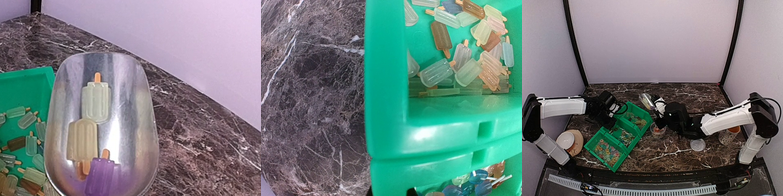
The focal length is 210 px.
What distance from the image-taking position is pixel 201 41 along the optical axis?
1.591 ft

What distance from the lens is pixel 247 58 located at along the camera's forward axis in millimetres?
444

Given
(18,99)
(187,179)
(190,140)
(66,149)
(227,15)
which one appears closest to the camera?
(66,149)

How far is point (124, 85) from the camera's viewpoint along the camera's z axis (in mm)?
123

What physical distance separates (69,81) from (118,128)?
0.040 metres

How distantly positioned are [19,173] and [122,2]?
49.0 centimetres

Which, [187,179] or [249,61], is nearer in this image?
[187,179]

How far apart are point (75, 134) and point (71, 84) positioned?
3.1 centimetres

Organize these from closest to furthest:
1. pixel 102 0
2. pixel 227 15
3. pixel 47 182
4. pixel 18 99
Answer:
pixel 47 182
pixel 18 99
pixel 227 15
pixel 102 0

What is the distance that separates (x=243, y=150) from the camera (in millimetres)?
399

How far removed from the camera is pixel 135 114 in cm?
11.4

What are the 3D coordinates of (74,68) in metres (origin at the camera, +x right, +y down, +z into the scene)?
(-0.033, -0.018, 0.123)

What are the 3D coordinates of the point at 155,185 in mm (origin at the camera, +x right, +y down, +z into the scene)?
(38, 124, 283)

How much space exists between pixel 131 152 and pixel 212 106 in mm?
428

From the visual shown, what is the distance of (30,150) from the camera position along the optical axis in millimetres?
239

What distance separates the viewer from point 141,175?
0.313ft

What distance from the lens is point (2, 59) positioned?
1.308 ft

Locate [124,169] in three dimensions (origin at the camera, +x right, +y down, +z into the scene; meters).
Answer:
(-0.002, 0.033, 0.095)

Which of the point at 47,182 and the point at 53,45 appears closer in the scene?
the point at 47,182

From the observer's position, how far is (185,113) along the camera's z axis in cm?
43.1

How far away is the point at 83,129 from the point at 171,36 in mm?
469

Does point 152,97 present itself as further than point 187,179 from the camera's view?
Yes

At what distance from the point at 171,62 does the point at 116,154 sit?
0.482 m
